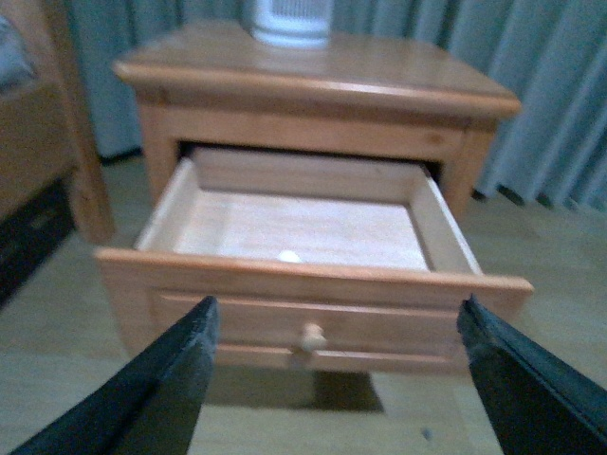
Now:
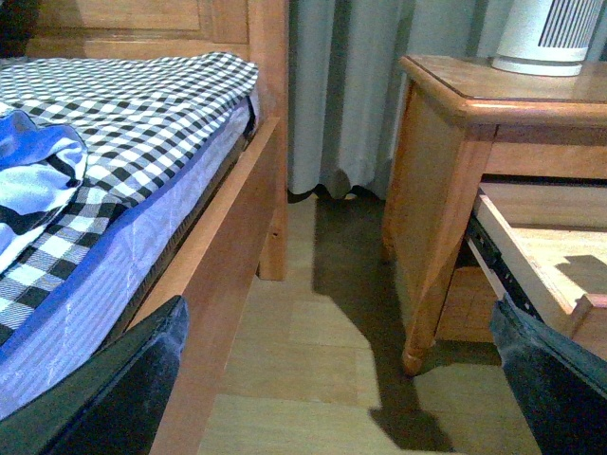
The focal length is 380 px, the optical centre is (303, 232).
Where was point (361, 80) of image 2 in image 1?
hidden
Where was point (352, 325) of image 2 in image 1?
hidden
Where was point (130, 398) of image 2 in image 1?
on the gripper
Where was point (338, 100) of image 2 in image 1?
hidden
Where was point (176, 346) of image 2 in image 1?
on the gripper
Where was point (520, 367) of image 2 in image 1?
on the gripper
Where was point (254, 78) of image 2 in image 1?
hidden
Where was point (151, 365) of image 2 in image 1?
on the gripper
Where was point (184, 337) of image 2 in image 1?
on the gripper
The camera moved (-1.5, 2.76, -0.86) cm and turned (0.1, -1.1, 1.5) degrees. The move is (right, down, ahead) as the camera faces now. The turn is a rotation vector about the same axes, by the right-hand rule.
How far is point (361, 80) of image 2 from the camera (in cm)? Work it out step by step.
Same point in image 1: hidden, so can't triangulate
Depth ≈ 101.4 cm
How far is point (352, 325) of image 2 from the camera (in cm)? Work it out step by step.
Same point in image 1: hidden, so can't triangulate
Depth ≈ 76.9 cm
